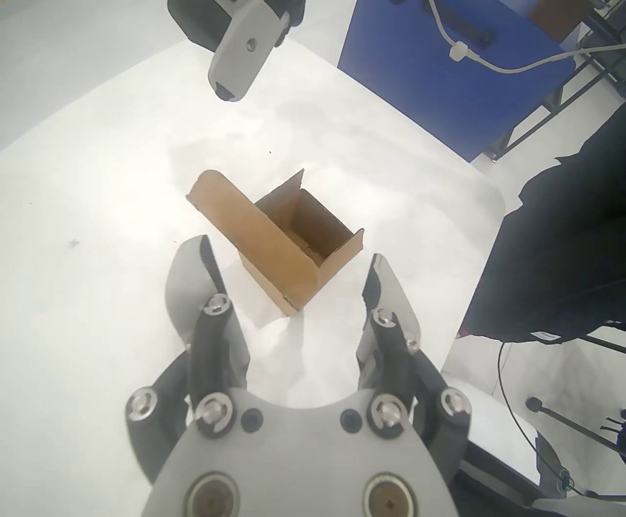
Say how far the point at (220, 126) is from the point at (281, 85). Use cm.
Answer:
12.9 cm.
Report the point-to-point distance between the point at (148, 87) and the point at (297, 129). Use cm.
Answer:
22.5 cm.
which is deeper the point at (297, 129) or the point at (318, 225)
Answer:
The point at (297, 129).
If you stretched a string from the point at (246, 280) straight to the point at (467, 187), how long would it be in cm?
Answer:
37.3 cm.
